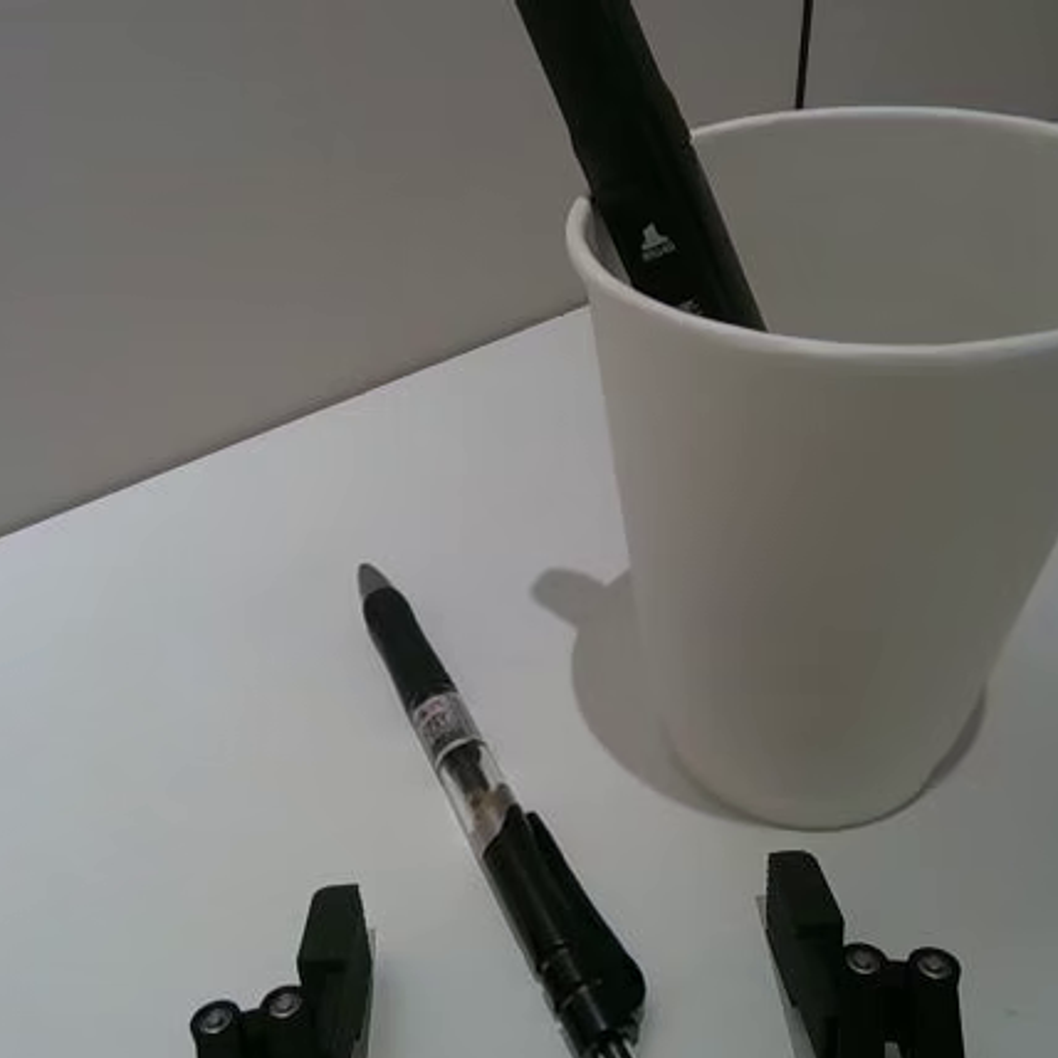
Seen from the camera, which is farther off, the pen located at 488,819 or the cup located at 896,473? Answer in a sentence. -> When the pen located at 488,819 and the cup located at 896,473 are compared by camera distance, the farther is the pen.
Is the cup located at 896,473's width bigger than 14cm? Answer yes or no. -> No.
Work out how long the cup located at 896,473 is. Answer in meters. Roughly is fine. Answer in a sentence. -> The longest visible dimension of the cup located at 896,473 is 0.12m.
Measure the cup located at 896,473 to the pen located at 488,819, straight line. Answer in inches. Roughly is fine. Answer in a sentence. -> The direct distance between the cup located at 896,473 and the pen located at 488,819 works out to 4in.
